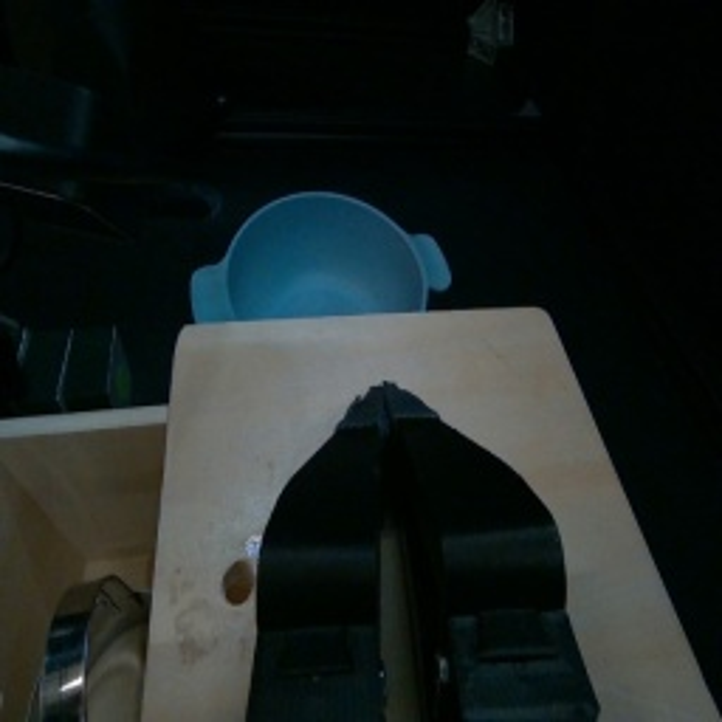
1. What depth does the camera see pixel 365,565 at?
7.1 cm.
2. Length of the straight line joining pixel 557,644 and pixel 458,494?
2.4 cm.
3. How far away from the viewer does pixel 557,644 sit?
6.8 cm.
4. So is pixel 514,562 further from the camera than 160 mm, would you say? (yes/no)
No.
